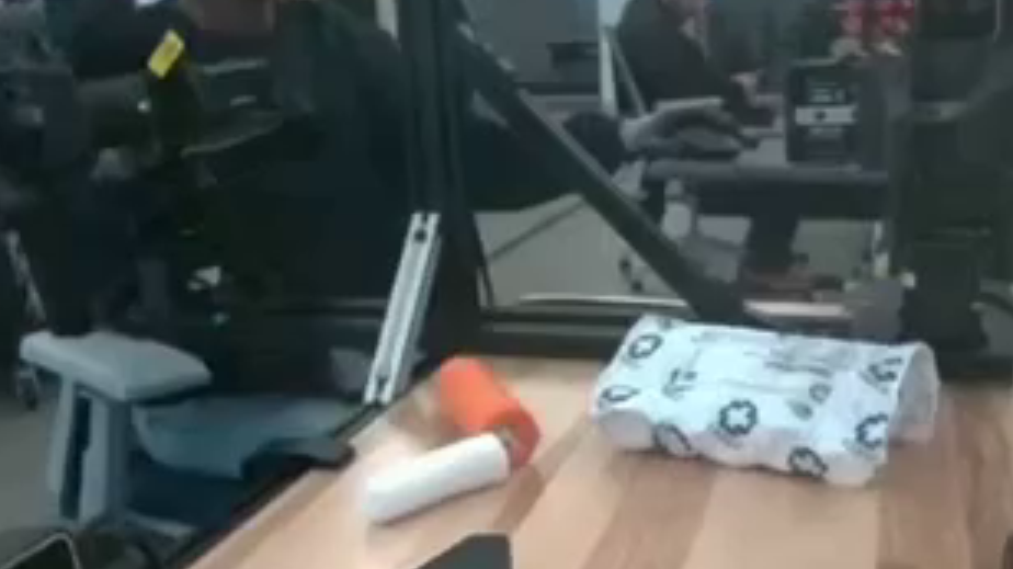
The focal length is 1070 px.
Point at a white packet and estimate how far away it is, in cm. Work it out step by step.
Position in the image: (728, 396)
Opposite edges: (598, 385), (931, 419)
Apparent size = √((931 − 598)² + (419 − 385)²) = 335 px
Physical size ≈ 20.2 cm
Distance = focal length × physical size / apparent size = 1070 × 20.2 / 335 = 64.5 cm
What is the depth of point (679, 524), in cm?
54.2
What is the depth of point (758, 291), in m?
0.863
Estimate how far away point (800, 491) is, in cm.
57.2
